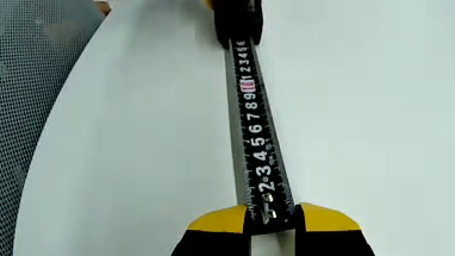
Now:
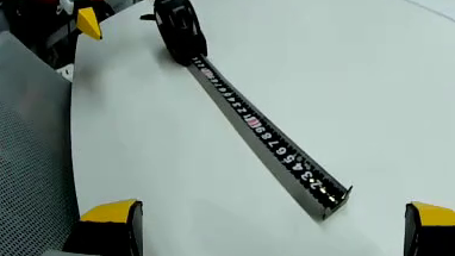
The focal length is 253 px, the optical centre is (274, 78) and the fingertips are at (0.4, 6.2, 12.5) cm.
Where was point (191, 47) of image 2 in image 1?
[239, 23]
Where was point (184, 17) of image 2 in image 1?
out of view
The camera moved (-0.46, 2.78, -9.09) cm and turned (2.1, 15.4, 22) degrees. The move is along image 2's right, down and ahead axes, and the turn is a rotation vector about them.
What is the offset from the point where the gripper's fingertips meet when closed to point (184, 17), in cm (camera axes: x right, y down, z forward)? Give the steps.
In image 1: out of view, so can't triangulate
Estimated depth ≈ 30.3 cm
Right of the camera ≈ -11.6 cm
Down from the camera ≈ -7.8 cm
From the fingertips = (right, down, depth) − fingertips = (-11.6, -7.8, 30.3) − (0.4, 6.2, 12.5) = (-12.0, -14.0, 17.8) cm
Between the fingers? no
